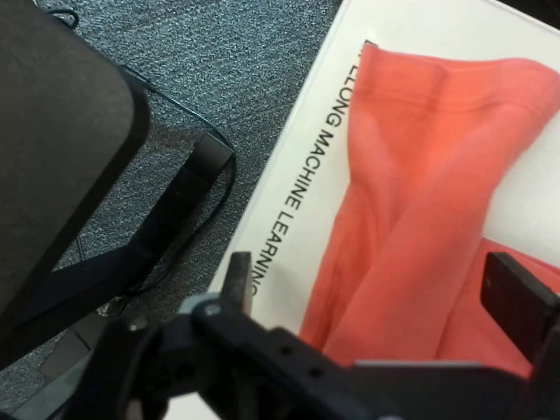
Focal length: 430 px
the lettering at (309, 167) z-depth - 19.6 centimeters
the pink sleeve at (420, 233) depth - 17.1 centimeters
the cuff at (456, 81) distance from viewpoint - 18.4 centimeters
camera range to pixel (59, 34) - 13.3 centimeters
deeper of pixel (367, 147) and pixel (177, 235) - pixel (177, 235)
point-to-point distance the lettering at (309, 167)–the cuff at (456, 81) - 7.3 centimeters
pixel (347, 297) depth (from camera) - 18.8 centimeters
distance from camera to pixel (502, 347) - 19.2 centimeters
